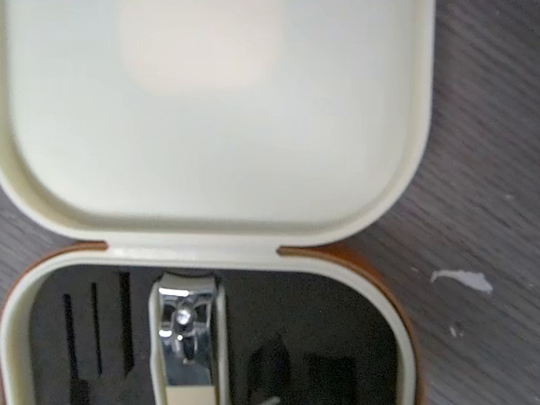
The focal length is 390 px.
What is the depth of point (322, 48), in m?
0.09
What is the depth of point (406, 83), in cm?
9.4
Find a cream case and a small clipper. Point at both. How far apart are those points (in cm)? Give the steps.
Cream case: pixel (207, 20), depth ≈ 9.5 cm
Small clipper: pixel (188, 300), depth ≈ 10.0 cm
Difference across the image ≈ 6.5 cm
Depth difference = 10.0 − 9.5 = 0.5 cm
Straight-line distance = √(difference across the image² + depth difference²) = √(6.5² + 0.5²) = 6.5 cm
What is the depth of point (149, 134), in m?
0.10
